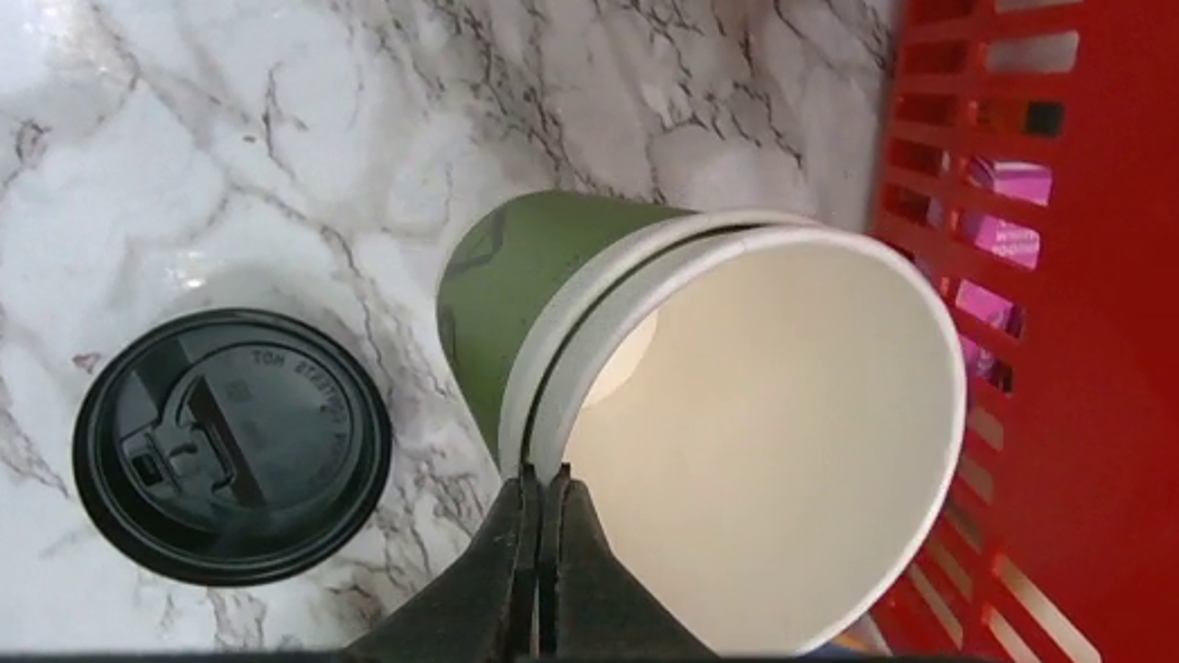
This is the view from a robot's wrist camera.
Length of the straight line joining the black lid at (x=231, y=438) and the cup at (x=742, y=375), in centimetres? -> 16.7
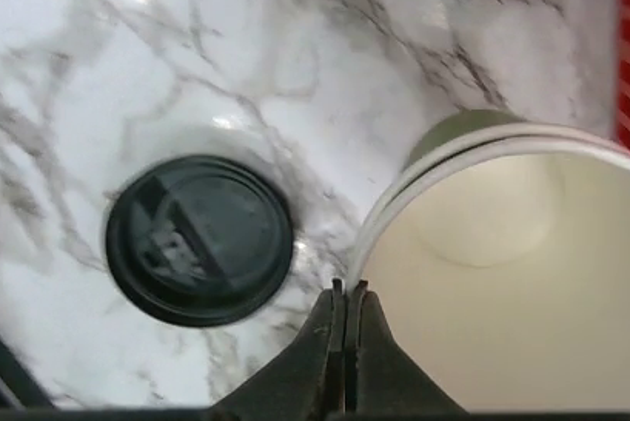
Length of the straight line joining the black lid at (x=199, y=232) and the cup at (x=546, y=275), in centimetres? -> 18.5
